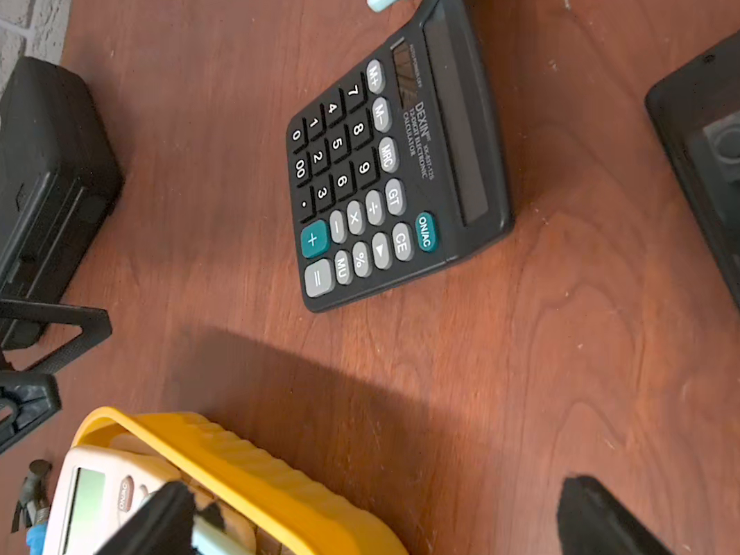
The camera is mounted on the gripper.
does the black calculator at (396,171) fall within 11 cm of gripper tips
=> no
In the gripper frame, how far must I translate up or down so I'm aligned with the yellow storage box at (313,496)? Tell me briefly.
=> It's 12.0 cm down.
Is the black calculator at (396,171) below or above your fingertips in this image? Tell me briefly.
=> The black calculator at (396,171) appears above the fingertips in the image.
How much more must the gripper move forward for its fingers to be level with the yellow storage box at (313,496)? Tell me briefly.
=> Approximately 9.1 cm.
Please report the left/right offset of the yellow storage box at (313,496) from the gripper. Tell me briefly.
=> Looks like 3.5 cm left.
